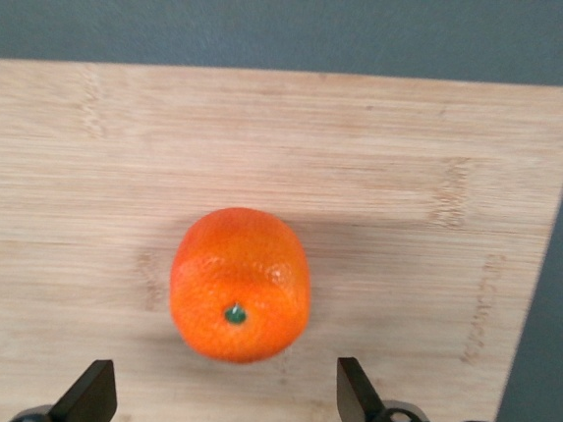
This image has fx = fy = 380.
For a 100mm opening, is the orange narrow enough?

yes

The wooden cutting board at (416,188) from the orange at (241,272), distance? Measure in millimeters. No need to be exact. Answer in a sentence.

I'd say 104mm.

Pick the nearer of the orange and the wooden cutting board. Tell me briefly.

Looks like the orange.

